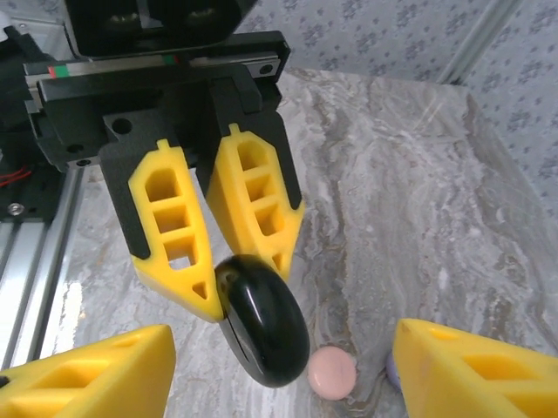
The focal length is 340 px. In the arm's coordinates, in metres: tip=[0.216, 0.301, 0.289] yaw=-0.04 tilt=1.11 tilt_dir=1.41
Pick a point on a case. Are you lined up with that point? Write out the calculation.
Case: at (266, 322)
Going straight down, the gripper lands at: (276, 346)
Error right in the image ≈ -0.004 m
Error up in the image ≈ 0.006 m
Image right, in the arm's axes = (cos(yaw), sin(yaw)) = (cos(-0.04), sin(-0.04)) = (0.999, -0.040)
Image up, in the arm's axes = (-sin(yaw), cos(yaw)) = (0.040, 0.999)
Move = error right · image right + error up · image up = -0.004 · (0.999, -0.040) + 0.006 · (0.040, 0.999) = (-0.004, 0.006) m
Goal = tip + move = (0.216, 0.301) + (-0.004, 0.006) = (0.212, 0.307) m
Length of the move = √((-0.004)² + 0.006²) = 0.007 m
Lined up (within 0.02 m)? 0.007 < 0.02, so yes
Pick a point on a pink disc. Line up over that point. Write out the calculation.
Pink disc: at (331, 373)
Going straight down, the gripper lands at: (276, 346)
Error right in the image ≈ 0.110 m
Error up in the image ≈ 0.039 m (measured parallel to the ground, though from here the point appears below the landing spot)
Image right, in the arm's axes = (cos(yaw), sin(yaw)) = (cos(-0.04), sin(-0.04)) = (0.999, -0.040)
Image up, in the arm's axes = (-sin(yaw), cos(yaw)) = (0.040, 0.999)
Move = error right · image right + error up · image up = 0.110 · (0.999, -0.040) + 0.039 · (0.040, 0.999) = (0.111, 0.035) m
Goal = tip + move = (0.216, 0.301) + (0.111, 0.035) = (0.327, 0.336) m
Length of the move = √(0.111² + 0.035²) = 0.116 m
Lined up before moving (within 0.02 m)? 0.116 ≥ 0.02, so no
